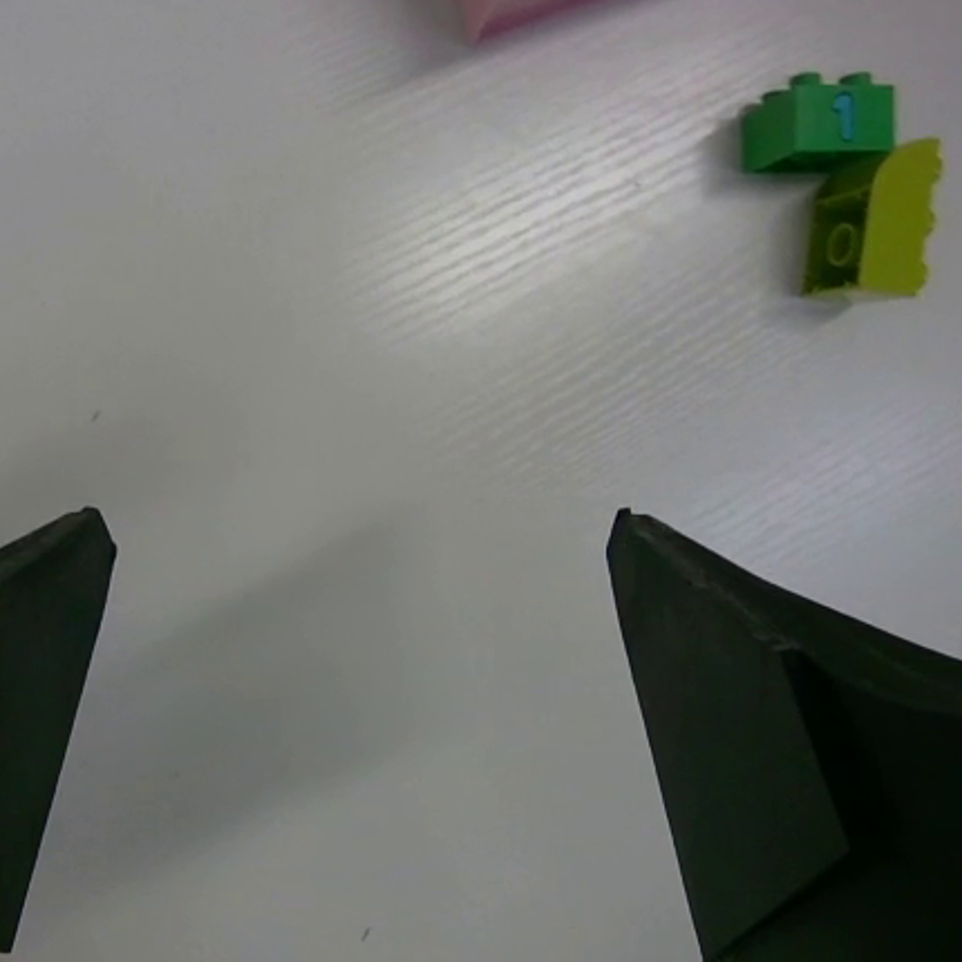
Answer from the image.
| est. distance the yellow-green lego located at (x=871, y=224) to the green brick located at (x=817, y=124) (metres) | 0.03 |
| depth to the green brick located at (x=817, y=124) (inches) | 10 |
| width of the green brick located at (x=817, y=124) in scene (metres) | 0.03 |
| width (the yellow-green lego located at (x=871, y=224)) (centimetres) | 3 |
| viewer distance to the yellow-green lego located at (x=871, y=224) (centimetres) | 26 |
